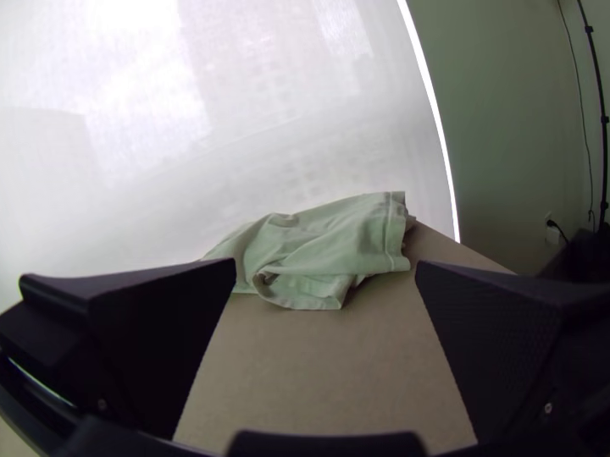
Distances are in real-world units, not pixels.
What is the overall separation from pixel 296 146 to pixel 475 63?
22.52 inches

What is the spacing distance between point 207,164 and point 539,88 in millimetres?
1087

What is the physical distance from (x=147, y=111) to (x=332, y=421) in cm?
59.3

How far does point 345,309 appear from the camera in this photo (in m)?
0.302

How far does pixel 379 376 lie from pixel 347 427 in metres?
0.052

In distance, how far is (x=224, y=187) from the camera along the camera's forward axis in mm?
577

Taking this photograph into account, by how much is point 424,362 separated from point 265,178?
1.560 feet

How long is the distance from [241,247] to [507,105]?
2.792 feet

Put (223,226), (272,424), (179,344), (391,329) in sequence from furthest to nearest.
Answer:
(223,226) → (391,329) → (272,424) → (179,344)

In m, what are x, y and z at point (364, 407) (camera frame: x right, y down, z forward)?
(0.042, 0.138, 0.187)

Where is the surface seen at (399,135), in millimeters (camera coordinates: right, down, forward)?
(220, -215, 631)

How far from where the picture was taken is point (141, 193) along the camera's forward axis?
1.769ft

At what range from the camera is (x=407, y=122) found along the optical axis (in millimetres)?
626

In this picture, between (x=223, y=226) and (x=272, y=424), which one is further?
(x=223, y=226)

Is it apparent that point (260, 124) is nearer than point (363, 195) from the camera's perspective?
No

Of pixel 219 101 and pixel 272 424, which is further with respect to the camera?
pixel 219 101

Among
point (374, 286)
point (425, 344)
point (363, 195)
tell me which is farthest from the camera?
point (363, 195)

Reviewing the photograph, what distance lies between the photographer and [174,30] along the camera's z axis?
0.450m

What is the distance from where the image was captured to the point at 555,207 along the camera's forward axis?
0.881 meters

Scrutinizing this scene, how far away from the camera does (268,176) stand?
59.1 centimetres

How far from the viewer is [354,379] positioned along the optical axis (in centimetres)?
21.5

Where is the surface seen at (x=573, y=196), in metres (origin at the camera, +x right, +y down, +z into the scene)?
(1.218, -0.098, 0.902)

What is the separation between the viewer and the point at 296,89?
550 mm
